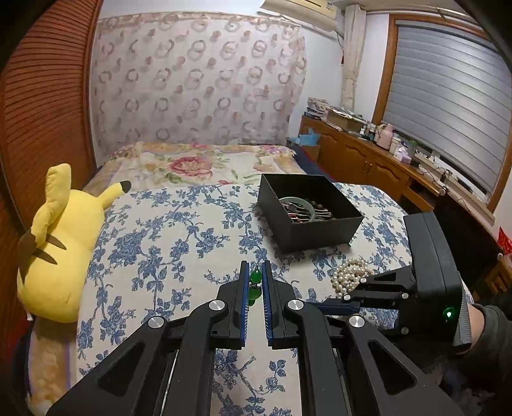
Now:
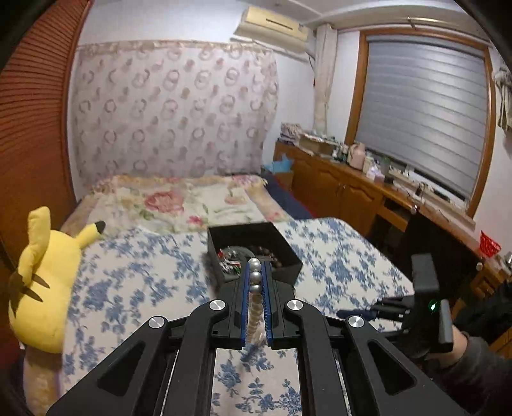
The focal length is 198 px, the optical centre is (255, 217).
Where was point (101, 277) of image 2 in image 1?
[133, 228]
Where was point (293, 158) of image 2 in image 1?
[320, 133]
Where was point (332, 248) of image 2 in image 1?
[376, 212]
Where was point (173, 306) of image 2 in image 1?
[223, 257]
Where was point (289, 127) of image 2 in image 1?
[316, 102]
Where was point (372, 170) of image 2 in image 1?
[399, 151]
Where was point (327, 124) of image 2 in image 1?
[355, 103]
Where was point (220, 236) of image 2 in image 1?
[274, 185]
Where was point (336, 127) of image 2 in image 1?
[363, 107]
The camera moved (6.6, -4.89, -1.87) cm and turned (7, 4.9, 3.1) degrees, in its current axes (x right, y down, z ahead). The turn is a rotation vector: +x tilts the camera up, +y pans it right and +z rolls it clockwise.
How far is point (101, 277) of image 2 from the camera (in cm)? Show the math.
Match in image 1: (133, 228)
Lens distortion: too large to triangulate
Depth by eye ≈ 25.5 cm
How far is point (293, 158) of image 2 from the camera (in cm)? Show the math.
Match in image 1: (320, 133)
Lens distortion: too large to triangulate
Depth by eye ≈ 206.6 cm
